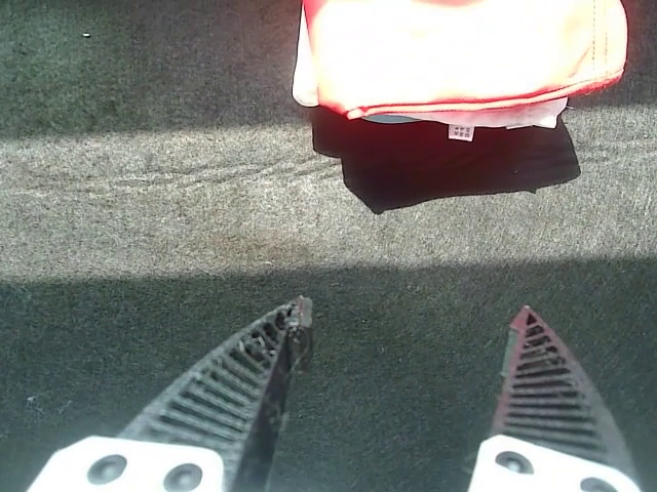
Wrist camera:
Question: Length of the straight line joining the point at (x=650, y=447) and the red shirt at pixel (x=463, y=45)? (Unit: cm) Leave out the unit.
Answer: 27.6

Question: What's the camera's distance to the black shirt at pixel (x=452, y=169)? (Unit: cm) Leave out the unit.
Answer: 30.6

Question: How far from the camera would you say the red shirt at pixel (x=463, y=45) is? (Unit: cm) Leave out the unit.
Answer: 22.3

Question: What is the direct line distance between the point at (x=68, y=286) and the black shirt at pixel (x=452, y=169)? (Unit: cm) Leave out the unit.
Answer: 25.3

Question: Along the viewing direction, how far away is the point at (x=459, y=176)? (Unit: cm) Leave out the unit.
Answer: 30.6

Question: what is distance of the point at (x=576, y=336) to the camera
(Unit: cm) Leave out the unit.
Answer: 30.0

